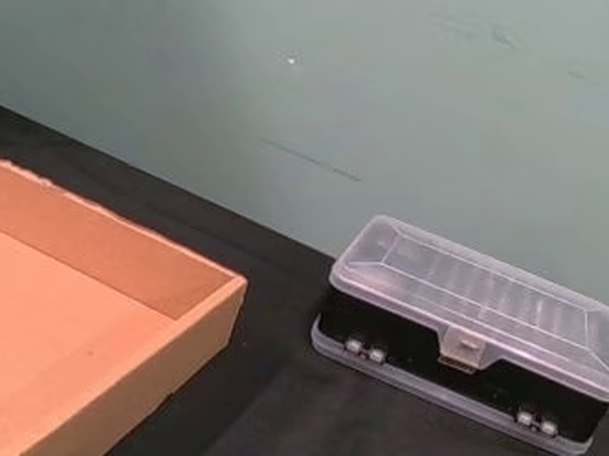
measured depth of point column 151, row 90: 81.6 centimetres.
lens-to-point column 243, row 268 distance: 43.6 centimetres.
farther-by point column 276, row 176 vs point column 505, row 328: 43.1 centimetres.
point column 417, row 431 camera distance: 34.4 centimetres.
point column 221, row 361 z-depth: 35.3 centimetres.
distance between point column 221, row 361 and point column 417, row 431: 10.1 centimetres.
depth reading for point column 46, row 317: 34.5 centimetres.
